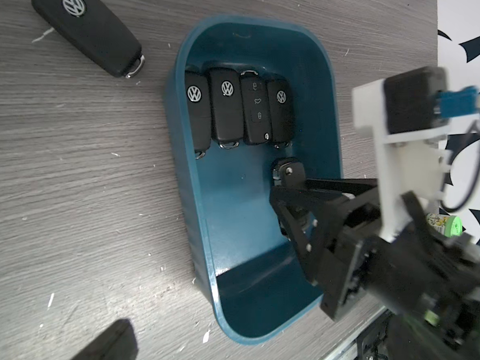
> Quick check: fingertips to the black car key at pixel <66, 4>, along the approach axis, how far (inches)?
5.8 inches.
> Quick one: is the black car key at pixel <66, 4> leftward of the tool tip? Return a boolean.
True
